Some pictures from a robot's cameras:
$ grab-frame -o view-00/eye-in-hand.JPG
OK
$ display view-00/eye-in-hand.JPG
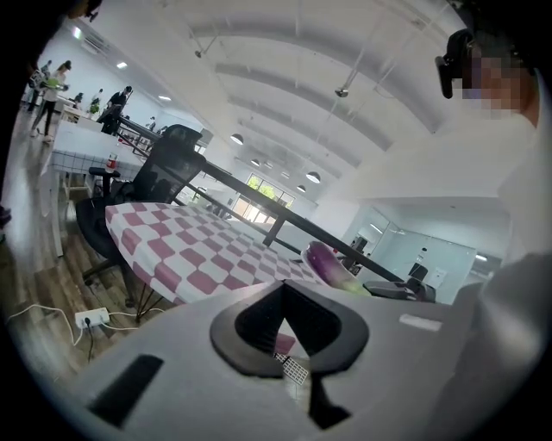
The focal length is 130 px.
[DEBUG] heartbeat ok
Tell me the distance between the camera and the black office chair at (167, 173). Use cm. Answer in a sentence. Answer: In camera coordinates, the black office chair at (167, 173) has a depth of 75.5 cm.
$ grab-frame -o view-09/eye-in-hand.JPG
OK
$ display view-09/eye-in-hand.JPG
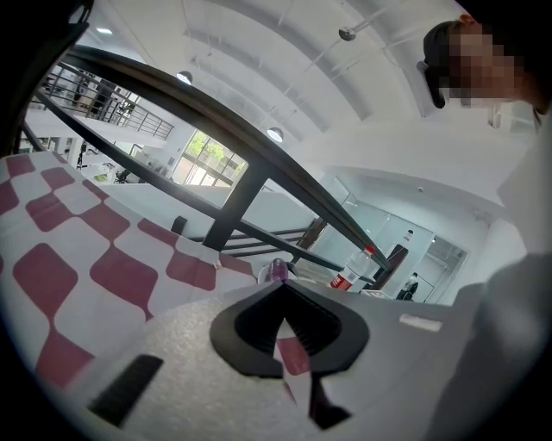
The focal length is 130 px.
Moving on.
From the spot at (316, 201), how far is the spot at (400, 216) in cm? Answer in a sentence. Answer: Going straight from the spot at (316, 201) to the spot at (400, 216) covers 419.2 cm.
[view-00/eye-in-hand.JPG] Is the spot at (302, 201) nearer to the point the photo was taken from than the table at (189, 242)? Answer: No.
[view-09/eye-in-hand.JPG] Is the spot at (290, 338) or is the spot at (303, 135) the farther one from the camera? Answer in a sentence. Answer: Between the spot at (303, 135) and the spot at (290, 338), the one that lies farther from the camera is the spot at (303, 135).
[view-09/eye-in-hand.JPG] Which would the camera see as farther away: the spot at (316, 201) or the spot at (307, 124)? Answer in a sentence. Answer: Given the spot at (316, 201) and the spot at (307, 124), the farther one from the lens is the spot at (307, 124).
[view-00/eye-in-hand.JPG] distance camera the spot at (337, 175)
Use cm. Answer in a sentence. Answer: The spot at (337, 175) appears at a camera distance of 523.1 cm.
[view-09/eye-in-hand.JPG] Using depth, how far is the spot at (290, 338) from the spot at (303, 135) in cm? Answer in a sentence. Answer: The estimated distance from the spot at (303, 135) to the spot at (290, 338) is 540.2 cm.
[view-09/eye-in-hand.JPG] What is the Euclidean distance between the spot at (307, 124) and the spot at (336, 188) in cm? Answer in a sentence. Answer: A straight line from the spot at (307, 124) to the spot at (336, 188) would be 235.6 cm long.
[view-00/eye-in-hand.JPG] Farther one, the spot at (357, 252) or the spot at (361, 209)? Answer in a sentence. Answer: Out of the spot at (357, 252) and the spot at (361, 209), the one further from the camera is the spot at (361, 209).
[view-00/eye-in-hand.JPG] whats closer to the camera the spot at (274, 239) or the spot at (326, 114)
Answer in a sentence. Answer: The spot at (274, 239) and the spot at (326, 114) differ in depth, and the closer of them is the spot at (274, 239).
